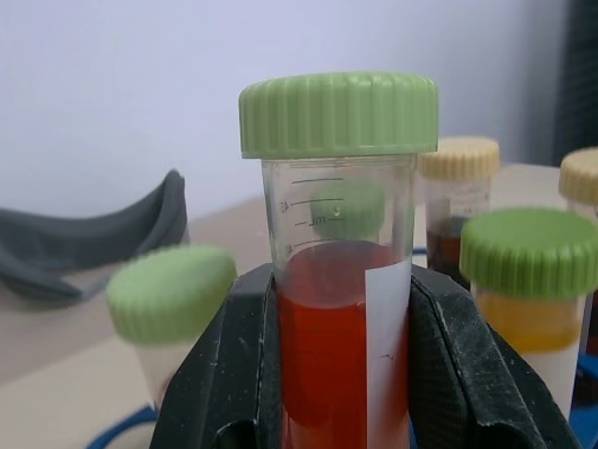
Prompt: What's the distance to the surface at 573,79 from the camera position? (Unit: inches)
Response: The surface at 573,79 sits 39 inches from the camera.

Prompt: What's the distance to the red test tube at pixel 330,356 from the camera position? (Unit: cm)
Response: From the lens, the red test tube at pixel 330,356 is about 8 centimeters away.

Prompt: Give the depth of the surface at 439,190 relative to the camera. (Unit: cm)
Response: The range from the camera to the surface at 439,190 is 20 centimeters.

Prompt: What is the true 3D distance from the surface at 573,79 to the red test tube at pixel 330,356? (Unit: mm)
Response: Measured in 3D, the distance from the surface at 573,79 to the red test tube at pixel 330,356 is 1129 millimeters.

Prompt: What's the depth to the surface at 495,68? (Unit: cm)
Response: Looking through the camera, the surface at 495,68 is about 84 centimeters away.

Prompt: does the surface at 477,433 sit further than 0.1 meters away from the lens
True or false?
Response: false

